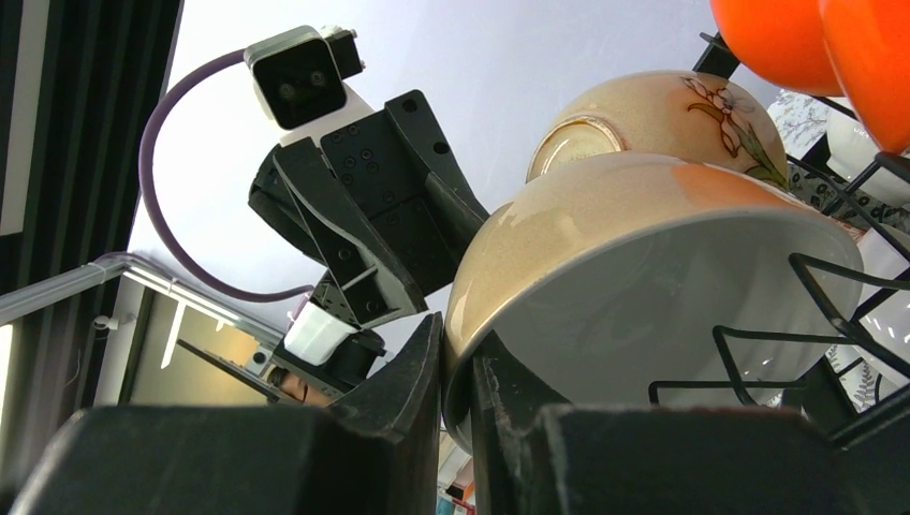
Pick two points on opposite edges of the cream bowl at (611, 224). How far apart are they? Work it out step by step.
Real span ≈ 9.4 cm
Opposite edges: (445, 324), (837, 226)
Apparent span = sqrt((837 - 445)^2 + (324 - 226)^2) = 404 px
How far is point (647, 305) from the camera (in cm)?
17.1
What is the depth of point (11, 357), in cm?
211.9
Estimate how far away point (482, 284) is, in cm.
11.1
